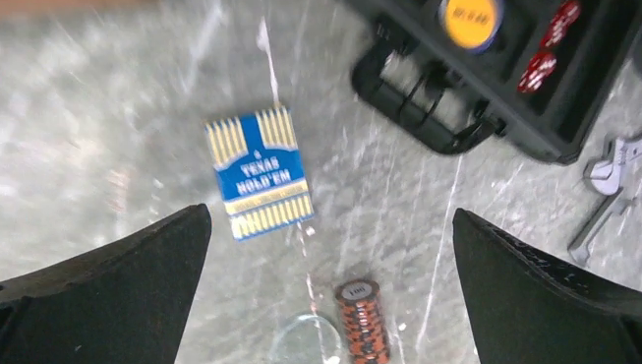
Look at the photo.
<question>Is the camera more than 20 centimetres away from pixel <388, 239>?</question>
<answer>Yes</answer>
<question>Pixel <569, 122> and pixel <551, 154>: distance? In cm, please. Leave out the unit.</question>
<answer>4.7</answer>
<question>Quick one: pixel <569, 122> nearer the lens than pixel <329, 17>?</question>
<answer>No</answer>
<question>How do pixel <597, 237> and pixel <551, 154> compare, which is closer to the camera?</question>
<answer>pixel <551, 154></answer>
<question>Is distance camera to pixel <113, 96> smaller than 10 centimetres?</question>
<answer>No</answer>
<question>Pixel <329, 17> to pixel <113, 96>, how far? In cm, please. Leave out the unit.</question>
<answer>17.7</answer>
